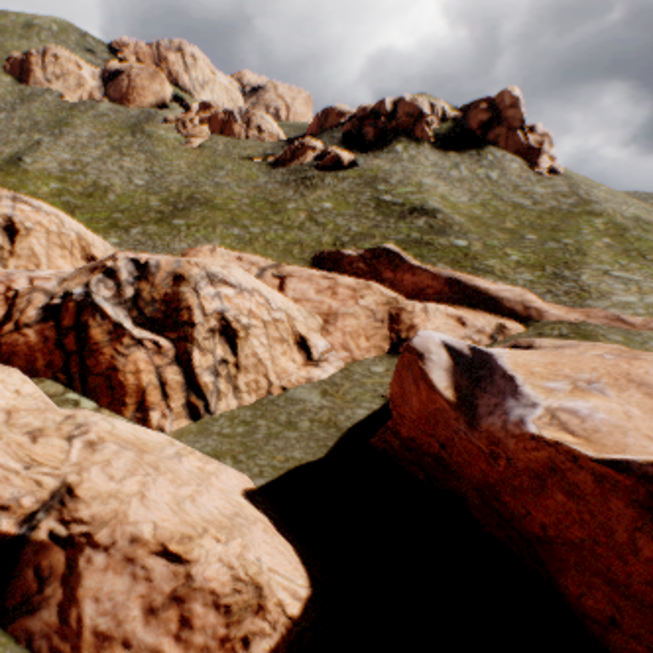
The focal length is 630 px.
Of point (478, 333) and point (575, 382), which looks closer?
point (575, 382)

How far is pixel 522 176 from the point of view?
7204 cm

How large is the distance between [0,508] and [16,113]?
76.2 meters

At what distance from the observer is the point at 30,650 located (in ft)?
48.5

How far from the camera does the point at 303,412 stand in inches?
1107

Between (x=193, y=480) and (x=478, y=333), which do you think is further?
(x=478, y=333)

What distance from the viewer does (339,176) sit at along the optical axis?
225 ft

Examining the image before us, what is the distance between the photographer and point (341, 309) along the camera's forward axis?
35.5 metres

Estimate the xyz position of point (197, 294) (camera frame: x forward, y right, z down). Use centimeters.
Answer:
(2892, -607, -145)

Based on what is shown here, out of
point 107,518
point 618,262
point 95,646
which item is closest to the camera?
point 95,646

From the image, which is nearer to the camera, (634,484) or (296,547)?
(634,484)

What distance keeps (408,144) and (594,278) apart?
113ft

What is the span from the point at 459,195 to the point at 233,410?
4435cm

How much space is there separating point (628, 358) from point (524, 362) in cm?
298

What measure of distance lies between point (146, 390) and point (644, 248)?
43.0 meters

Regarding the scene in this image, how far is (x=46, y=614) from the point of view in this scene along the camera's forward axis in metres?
15.2

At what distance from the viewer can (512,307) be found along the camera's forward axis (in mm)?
38694

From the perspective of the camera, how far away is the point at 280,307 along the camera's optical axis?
104ft

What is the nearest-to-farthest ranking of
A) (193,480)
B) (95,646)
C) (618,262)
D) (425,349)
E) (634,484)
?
(634,484) < (95,646) < (193,480) < (425,349) < (618,262)

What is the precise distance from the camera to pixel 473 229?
5646 centimetres

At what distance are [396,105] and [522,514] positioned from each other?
6835cm

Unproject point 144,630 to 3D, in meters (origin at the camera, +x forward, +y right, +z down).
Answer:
(14.82, -4.62, 7.72)

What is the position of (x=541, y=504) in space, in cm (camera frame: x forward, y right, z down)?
(1600, 520, 444)
